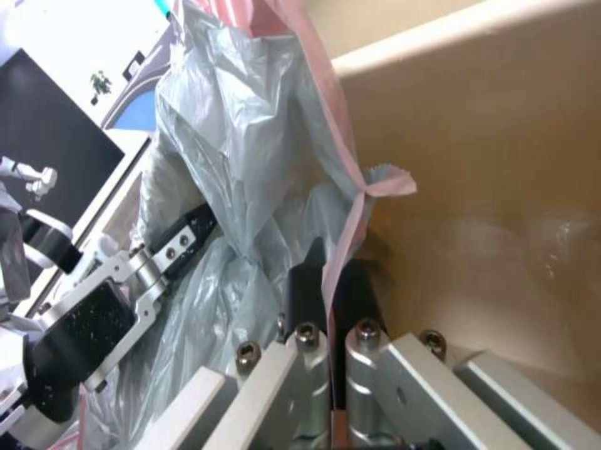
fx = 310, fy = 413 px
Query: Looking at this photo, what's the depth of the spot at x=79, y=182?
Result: The spot at x=79, y=182 appears at a camera distance of 539 cm.
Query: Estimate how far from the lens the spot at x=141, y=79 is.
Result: The spot at x=141, y=79 has a depth from the camera of 533 cm.
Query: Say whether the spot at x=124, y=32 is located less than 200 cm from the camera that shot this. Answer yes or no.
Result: no
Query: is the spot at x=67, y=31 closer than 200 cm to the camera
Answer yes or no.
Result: no
